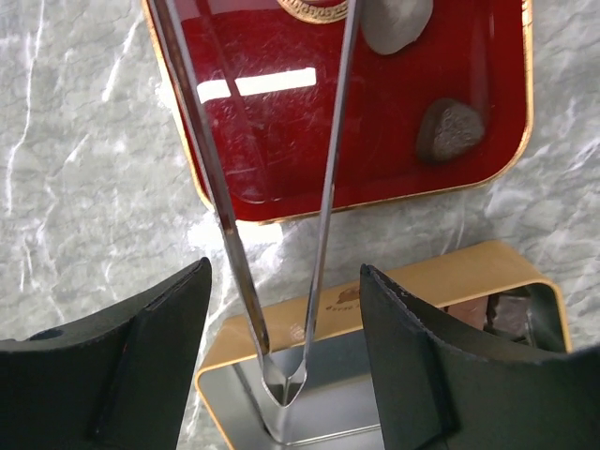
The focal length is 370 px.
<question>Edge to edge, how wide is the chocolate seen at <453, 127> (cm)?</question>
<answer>2.9 cm</answer>
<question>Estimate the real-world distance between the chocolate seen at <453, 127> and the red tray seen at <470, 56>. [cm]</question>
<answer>3.7 cm</answer>
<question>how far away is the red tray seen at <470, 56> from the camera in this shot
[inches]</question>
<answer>7.1 in</answer>
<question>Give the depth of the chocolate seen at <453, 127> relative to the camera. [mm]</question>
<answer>177 mm</answer>
